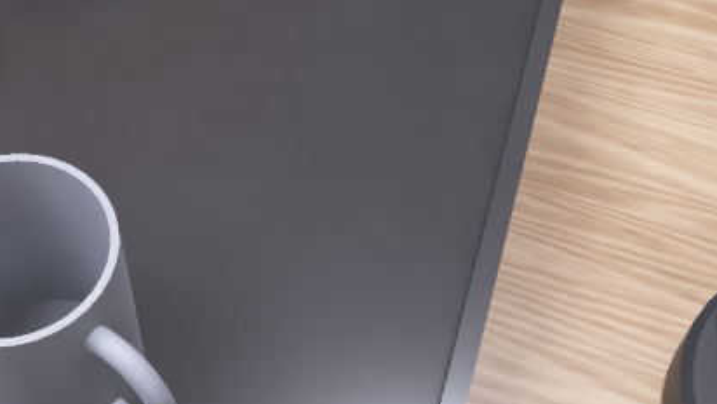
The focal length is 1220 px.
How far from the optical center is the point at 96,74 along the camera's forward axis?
602 mm

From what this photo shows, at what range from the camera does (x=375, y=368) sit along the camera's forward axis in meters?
0.52

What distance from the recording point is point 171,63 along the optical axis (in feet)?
1.99

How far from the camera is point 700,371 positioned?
0.49 m

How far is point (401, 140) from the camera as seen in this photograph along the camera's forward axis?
1.932ft

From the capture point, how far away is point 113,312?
430 mm
